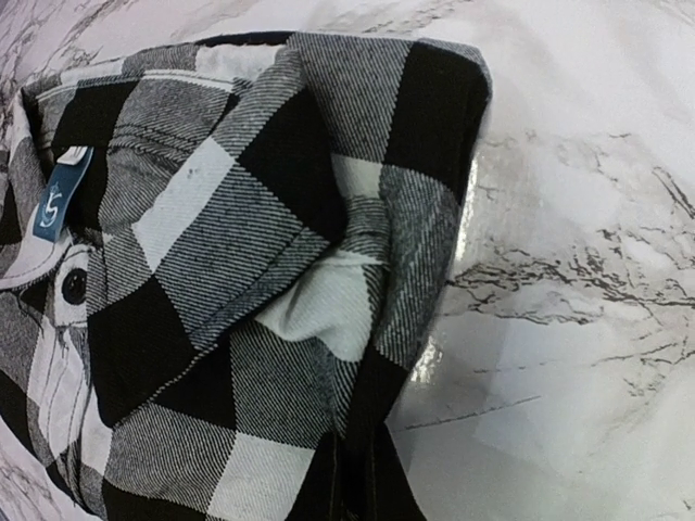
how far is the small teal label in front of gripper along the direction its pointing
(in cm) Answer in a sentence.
Ignoring sideways offset, the small teal label is ahead of the fingertips along the gripper's axis by 4.6 cm.
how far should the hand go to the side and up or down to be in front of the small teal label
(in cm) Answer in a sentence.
The sideways and vertical offset from the gripper's axis to the small teal label is 9.6 cm to the left and 6.6 cm up.
